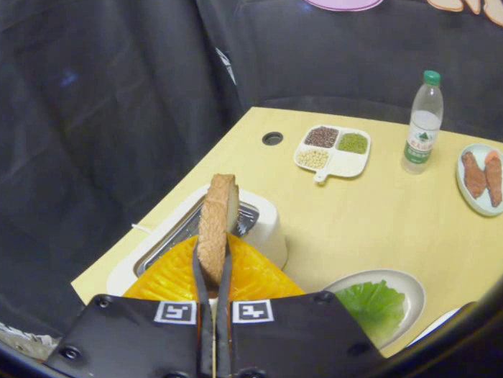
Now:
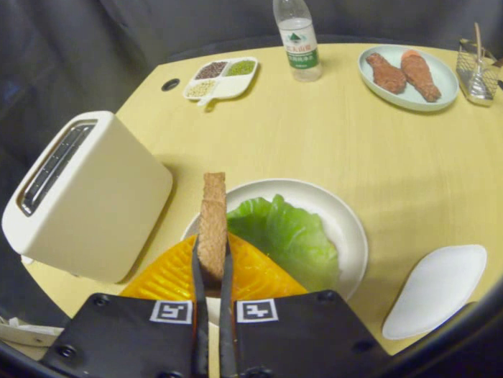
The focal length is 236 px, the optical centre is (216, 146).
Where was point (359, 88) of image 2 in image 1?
[451, 188]
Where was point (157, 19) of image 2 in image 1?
[263, 57]
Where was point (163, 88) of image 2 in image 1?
[264, 141]
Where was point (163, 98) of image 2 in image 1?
[266, 154]
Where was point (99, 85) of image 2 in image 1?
[189, 115]
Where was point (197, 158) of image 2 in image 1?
[310, 236]
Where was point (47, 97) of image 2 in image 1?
[128, 115]
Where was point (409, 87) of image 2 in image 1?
[485, 192]
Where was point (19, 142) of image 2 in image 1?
[85, 157]
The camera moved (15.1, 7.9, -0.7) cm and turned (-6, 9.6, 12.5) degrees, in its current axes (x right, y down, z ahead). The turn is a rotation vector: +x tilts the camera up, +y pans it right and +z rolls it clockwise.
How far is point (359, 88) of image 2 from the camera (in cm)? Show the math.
Same point in image 1: (451, 188)
Lens distortion: too large to triangulate
Depth by eye ≈ 35.4 cm
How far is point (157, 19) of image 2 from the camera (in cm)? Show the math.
Same point in image 1: (263, 57)
Lens distortion: too large to triangulate
Depth by eye ≈ 65.7 cm
